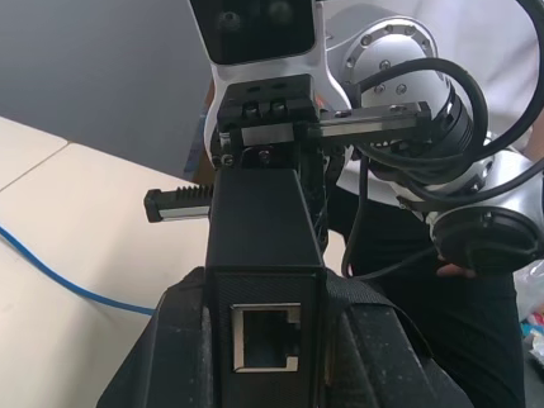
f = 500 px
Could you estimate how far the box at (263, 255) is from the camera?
Estimated at 87 millimeters.
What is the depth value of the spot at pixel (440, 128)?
Looks like 303 millimeters.
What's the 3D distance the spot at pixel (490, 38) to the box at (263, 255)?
Roughly 711 millimeters in a straight line.
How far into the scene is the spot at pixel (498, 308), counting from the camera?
Somewhere near 801 millimeters.
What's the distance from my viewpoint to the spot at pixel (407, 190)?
Somewhere near 355 millimeters.
